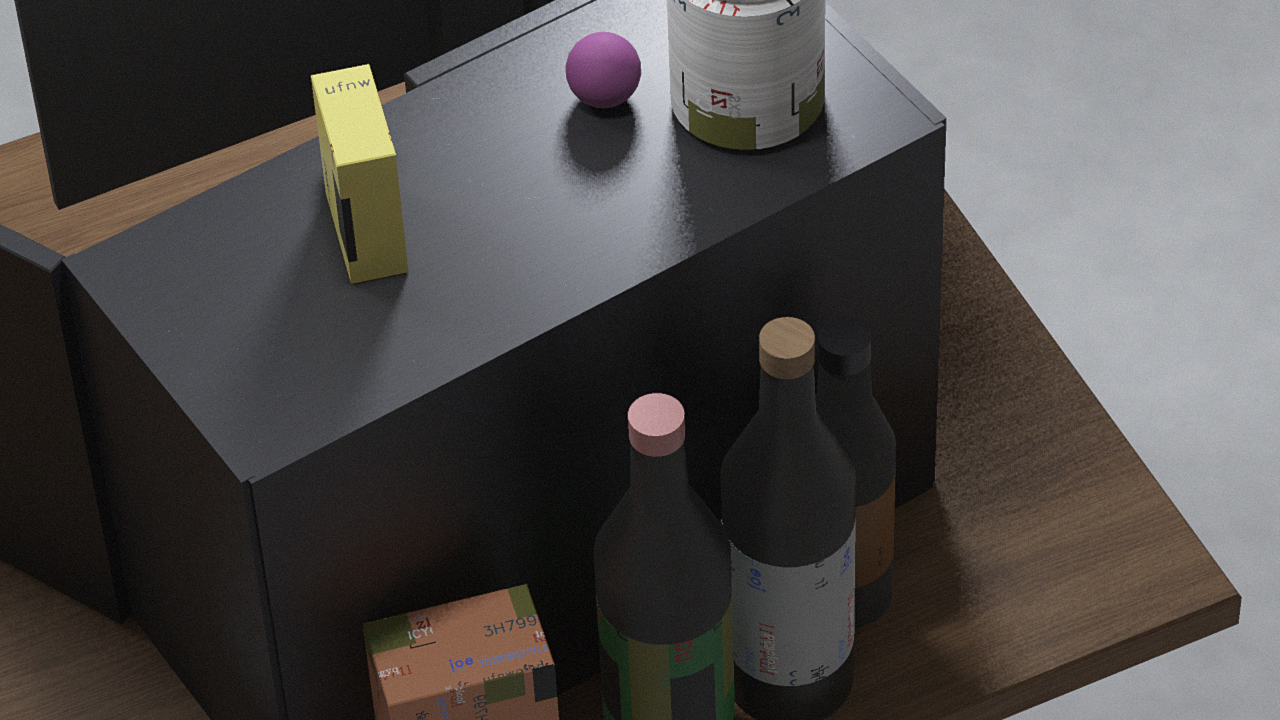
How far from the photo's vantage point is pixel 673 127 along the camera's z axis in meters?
2.344

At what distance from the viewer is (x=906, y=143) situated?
2.330m

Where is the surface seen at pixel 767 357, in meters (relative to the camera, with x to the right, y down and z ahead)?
(0.069, -0.001, 2.254)

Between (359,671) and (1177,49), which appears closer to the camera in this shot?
(359,671)

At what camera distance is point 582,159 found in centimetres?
233.0

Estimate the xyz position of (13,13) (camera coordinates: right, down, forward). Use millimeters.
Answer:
(-572, -316, 3813)

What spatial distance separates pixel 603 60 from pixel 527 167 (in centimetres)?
7.3

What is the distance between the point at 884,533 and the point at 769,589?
0.118 meters

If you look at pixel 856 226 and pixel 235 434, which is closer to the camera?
pixel 235 434

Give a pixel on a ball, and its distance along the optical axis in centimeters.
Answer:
(603, 69), 232.5 centimeters

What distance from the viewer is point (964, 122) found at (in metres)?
3.681

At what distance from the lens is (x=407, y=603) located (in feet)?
7.644

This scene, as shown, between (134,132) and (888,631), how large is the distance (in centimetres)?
55.2

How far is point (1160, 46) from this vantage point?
373.7cm

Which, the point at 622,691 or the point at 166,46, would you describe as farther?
the point at 166,46

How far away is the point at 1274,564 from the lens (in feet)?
10.962

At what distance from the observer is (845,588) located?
2.388 metres

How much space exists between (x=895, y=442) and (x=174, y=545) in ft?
1.375
